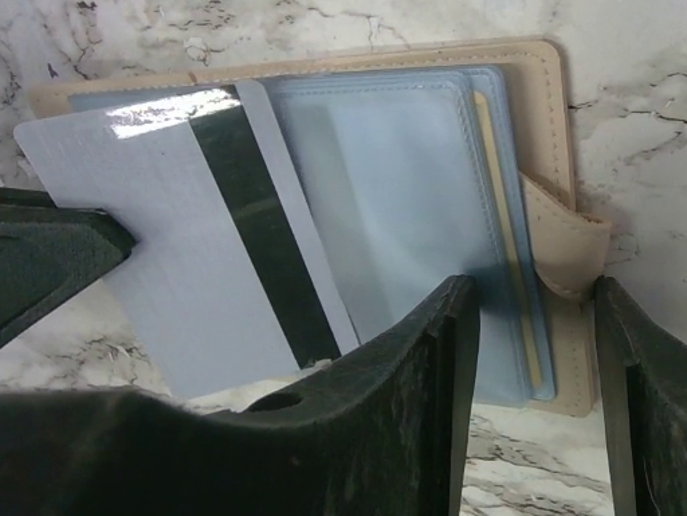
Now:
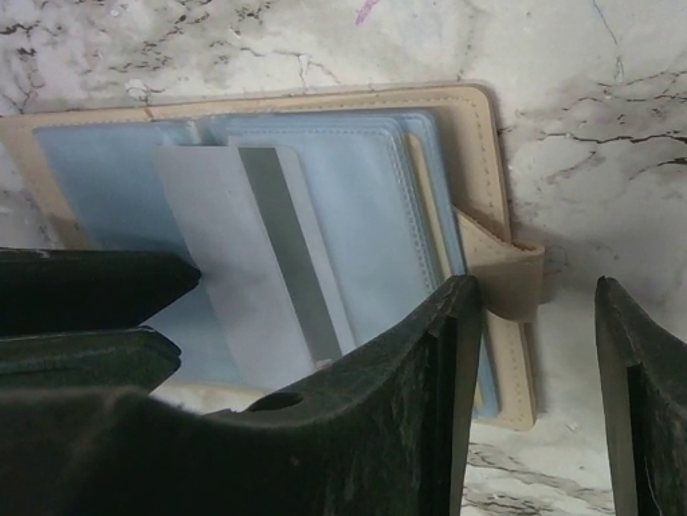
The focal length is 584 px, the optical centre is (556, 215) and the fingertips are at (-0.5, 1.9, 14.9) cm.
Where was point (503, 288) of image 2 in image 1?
[565, 263]
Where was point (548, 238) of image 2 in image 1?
[619, 224]
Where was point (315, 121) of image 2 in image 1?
[375, 79]
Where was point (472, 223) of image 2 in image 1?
[538, 188]
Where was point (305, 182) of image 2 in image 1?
[358, 142]
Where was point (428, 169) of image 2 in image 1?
[494, 128]
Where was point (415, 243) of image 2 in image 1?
[481, 206]
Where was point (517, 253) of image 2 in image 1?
[583, 223]
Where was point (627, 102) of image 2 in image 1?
out of view
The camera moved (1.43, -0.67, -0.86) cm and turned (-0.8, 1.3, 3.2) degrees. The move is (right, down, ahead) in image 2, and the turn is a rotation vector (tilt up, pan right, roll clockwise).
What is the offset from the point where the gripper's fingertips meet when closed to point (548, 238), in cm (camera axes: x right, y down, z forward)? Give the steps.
Match in image 1: (619, 224)
Lens distortion: small
With the camera's turn undone = (619, 224) rotated by (0.8, -1.3, -3.2) degrees = (606, 213)
Parallax in x = 606 - 548 = 58 px
Pixels from centre = 606 - 556 = 50 px
Depth = (focal length · move right - pixels from centre · move ahead) / parallax = (584 · 1.43 - 50 · (-0.86)) / 58 = (835.12 - (-43)) / 58 = 878.12 / 58 = 15.1 cm
Right of the camera = (x - centre x) · depth / focal length = (548 - 556) · 15.1 / 584 = -0.2 cm
Down from the camera = (y - centre y) · depth / focal length = (238 - 215) · 15.1 / 584 = 0.6 cm
Offset = (right, down, depth) - fingertips = (-0.2, 0.6, 15.1) - (-0.5, 1.9, 14.9) = (0.3, -1.3, 0.2) cm
Between the fingers? maybe
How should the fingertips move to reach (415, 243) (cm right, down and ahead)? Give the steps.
Match in image 1: (481, 206)
Lens distortion: small
With the camera's turn undone = (481, 206) rotated by (0.8, -1.3, -3.2) degrees = (467, 202)
Parallax in x = 467 - 415 = 52 px
Pixels from centre = 467 - 556 = -89 px
Depth = (focal length · move right - pixels from centre · move ahead) / parallax = (584 · 1.43 - (-89) · (-0.86)) / 52 = (835.12 - 76.54) / 52 = 758.58 / 52 = 14.6 cm
Right of the camera = (x - centre x) · depth / focal length = (415 - 556) · 14.6 / 584 = -3.5 cm
Down from the camera = (y - centre y) · depth / focal length = (243 - 215) · 14.6 / 584 = 0.7 cm
Offset = (right, down, depth) - fingertips = (-3.5, 0.7, 14.6) - (-0.5, 1.9, 14.9) = (-3.0, -1.2, -0.3) cm
Between the fingers? maybe
